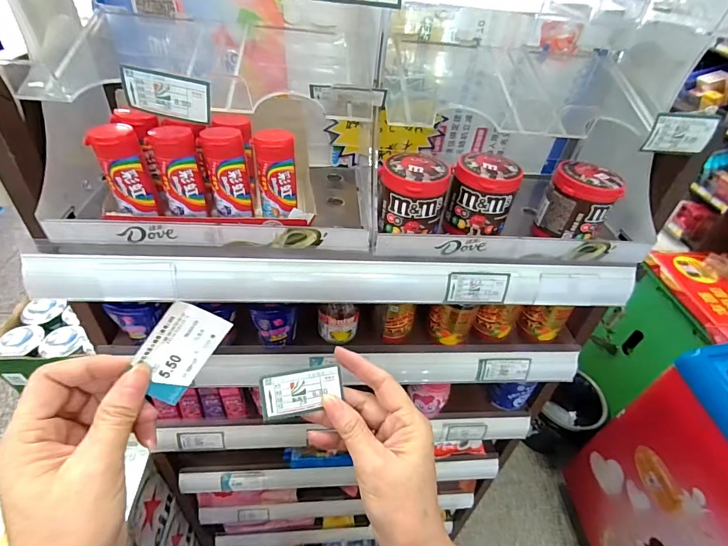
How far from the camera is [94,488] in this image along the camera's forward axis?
207 millimetres

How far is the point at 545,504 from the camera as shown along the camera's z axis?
1431 mm

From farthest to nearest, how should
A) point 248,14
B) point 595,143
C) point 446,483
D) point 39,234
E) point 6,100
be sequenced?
point 446,483, point 595,143, point 248,14, point 39,234, point 6,100

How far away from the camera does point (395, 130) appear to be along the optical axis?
0.488 m

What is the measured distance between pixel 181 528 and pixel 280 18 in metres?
0.915

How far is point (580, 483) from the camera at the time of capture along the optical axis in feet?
4.233

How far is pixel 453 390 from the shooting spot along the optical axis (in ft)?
2.020

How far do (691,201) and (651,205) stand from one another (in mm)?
1132

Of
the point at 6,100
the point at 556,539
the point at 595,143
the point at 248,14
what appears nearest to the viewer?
the point at 6,100

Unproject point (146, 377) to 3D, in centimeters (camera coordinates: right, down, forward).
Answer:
(-14.2, 6.8, 25.1)

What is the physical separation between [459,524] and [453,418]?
0.559 metres

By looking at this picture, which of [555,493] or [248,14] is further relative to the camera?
[555,493]

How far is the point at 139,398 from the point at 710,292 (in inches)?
58.87

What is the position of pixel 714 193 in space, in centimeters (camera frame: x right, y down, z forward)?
(108.8, -24.7, 119.9)

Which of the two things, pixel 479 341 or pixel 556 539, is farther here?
pixel 556 539

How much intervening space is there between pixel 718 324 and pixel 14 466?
1.414 metres

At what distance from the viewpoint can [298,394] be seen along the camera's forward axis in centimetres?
30.1

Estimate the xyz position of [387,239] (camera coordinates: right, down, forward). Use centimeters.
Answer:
(2.3, -3.2, 37.3)

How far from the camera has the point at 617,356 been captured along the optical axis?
1.414 meters

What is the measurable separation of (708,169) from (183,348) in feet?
5.238

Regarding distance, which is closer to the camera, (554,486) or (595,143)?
(595,143)

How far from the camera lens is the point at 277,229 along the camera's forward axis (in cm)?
36.3

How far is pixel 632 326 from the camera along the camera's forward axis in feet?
4.395
